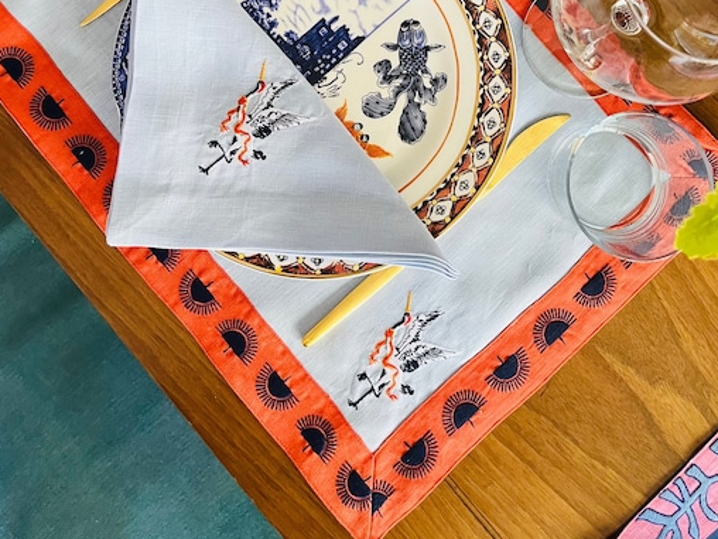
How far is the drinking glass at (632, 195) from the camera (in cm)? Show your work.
Edges: (550, 184), (714, 184)
Actual span across the line of sight: about 12.0 cm
Apparent span = 714 - 550 = 164 px
Focal length: about 800 px
Depth = focal length * actual span / apparent span = 800 * 12.0 / 164 = 58.5 cm
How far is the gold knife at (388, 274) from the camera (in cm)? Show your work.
Edges: (305, 345), (558, 114)
Actual span across the line of sight: about 24.3 cm
Apparent span = sqrt((558 - 305)^2 + (345 - 114)^2) = 343 px
Depth = focal length * actual span / apparent span = 800 * 24.3 / 343 = 56.7 cm
